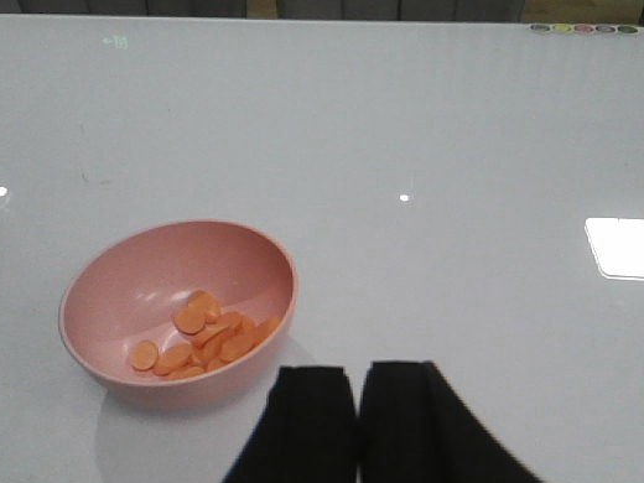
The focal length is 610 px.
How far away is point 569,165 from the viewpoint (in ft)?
1.838

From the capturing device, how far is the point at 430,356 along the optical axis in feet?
1.291

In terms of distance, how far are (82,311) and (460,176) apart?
1.111 feet

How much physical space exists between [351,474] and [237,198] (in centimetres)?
45.9

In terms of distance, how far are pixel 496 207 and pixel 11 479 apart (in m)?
0.394

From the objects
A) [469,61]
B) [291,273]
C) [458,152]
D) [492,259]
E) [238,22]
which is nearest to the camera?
[291,273]

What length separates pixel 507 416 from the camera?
359 mm

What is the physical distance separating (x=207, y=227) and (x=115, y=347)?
0.096m

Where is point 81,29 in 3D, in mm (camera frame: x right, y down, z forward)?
(-319, -282, 828)

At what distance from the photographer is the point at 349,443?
3.46 inches

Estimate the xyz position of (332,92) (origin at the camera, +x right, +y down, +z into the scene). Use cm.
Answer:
(1.2, -16.6, 67.9)

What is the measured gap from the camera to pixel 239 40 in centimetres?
79.4

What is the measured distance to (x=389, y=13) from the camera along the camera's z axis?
123.7 centimetres

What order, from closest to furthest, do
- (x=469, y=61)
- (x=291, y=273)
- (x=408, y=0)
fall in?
(x=291, y=273)
(x=469, y=61)
(x=408, y=0)

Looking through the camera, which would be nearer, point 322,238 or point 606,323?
point 606,323

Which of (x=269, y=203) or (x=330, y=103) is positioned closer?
(x=269, y=203)

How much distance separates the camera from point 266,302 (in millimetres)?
405

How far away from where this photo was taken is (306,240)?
48.4 centimetres

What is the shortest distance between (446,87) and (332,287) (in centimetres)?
34.5

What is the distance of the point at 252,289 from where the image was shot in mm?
415

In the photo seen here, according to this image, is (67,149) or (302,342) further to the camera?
(67,149)

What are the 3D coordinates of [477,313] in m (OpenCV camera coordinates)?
(0.108, 0.050, 0.421)

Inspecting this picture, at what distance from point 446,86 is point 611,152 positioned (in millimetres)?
197
